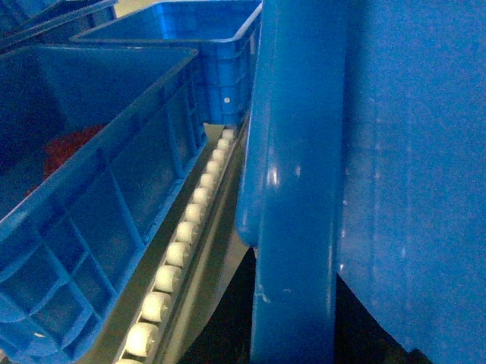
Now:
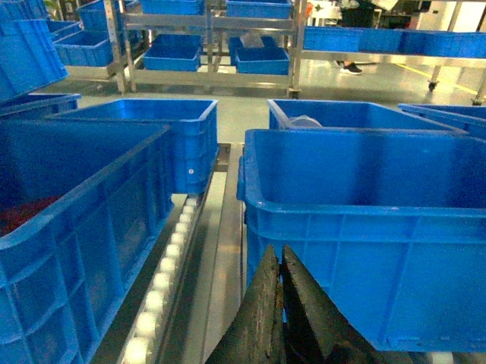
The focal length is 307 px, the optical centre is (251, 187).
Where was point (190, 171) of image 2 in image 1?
[226, 100]
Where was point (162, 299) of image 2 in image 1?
[183, 252]
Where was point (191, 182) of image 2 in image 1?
[228, 112]
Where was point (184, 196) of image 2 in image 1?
[221, 126]
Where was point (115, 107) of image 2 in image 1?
[151, 13]
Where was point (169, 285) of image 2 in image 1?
[192, 236]
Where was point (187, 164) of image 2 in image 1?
[223, 92]
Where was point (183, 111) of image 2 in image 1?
[227, 14]
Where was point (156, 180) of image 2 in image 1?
[182, 119]
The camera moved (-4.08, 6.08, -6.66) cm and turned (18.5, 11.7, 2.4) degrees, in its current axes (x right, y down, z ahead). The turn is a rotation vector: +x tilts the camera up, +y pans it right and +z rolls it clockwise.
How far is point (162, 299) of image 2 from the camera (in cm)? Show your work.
In image 1: (183, 252)
Lens distortion: small
Corrected for the turn = (183, 252) rotated by (-18.5, -11.7, -2.4) degrees = (103, 383)
Shift in y = 383 - 299 = 84 px
Pixels from centre = 383 - 187 = 196 px
Depth = (focal length × move down - pixels from centre × move ahead) / shift = (307 × 6.08 - 196 × (-6.66)) / 84 = (1866.56 - (-1305.36)) / 84 = 3171.92 / 84 = 37.8 cm
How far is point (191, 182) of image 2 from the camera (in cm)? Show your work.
In image 1: (228, 112)
Lens distortion: small
Corrected for the turn = (228, 112) rotated by (-18.5, -11.7, -2.4) degrees = (163, 214)
Shift in y = 214 - 182 = 32 px
Pixels from centre = 214 - 187 = 27 px
Depth = (focal length × move down - pixels from centre × move ahead) / shift = (307 × 6.08 - 27 × (-6.66)) / 32 = (1866.56 - (-179.82)) / 32 = 2046.38 / 32 = 63.9 cm
